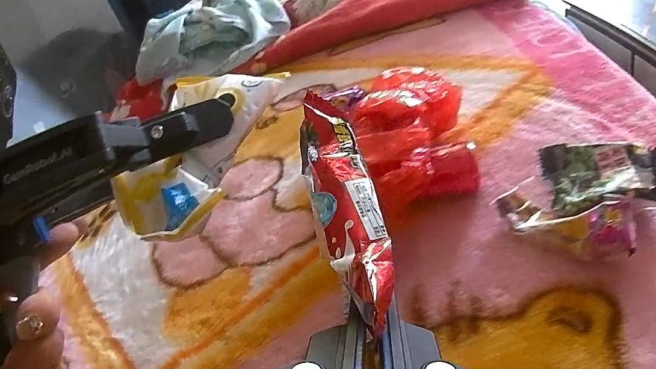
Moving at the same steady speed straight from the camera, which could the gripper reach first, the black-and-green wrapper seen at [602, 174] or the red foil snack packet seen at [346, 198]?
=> the red foil snack packet
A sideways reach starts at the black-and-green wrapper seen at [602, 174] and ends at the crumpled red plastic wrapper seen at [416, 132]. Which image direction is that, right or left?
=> left
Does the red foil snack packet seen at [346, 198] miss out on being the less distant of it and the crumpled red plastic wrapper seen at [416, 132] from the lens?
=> no
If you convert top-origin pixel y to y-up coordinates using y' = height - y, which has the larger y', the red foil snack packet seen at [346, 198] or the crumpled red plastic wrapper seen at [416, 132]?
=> the crumpled red plastic wrapper
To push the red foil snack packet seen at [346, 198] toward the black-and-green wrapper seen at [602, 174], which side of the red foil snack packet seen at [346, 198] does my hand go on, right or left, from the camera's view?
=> left
